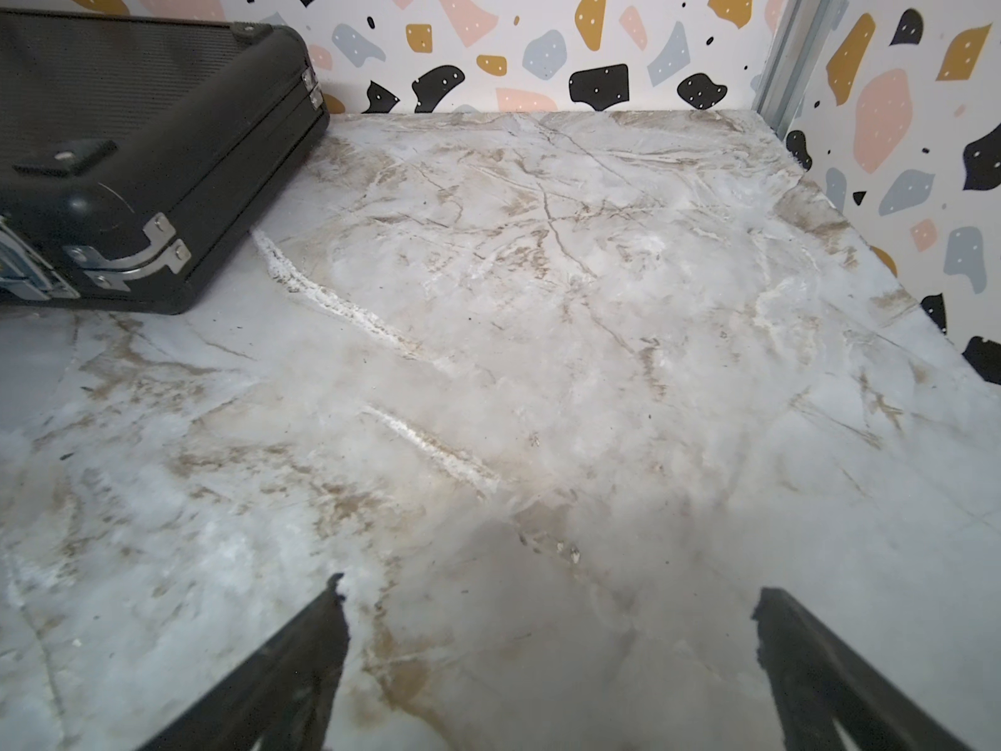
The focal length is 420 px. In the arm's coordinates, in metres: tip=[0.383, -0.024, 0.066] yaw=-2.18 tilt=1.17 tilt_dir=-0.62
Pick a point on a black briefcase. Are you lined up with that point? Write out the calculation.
Black briefcase: pixel (123, 143)
Where the gripper would land if lowered vertically: (550, 654)
Error right in the picture ≈ -0.193 m
Error up in the picture ≈ 0.167 m
Picture right, in the arm's axes = (cos(yaw), sin(yaw)) = (cos(-2.18), sin(-2.18)) = (-0.572, -0.820)
Picture up, in the arm's axes = (-sin(yaw), cos(yaw)) = (0.820, -0.572)
Move = error right * picture right + error up * picture up = -0.193 * (-0.572, -0.820) + 0.167 * (0.820, -0.572) = (0.247, 0.063) m
Target = tip + move = (0.383, -0.024) + (0.247, 0.063) = (0.630, 0.039) m
Length of the move = sqrt(0.247^2 + 0.063^2) = 0.255 m
Lined up (within 0.02 m)? 0.255 >= 0.02, so no
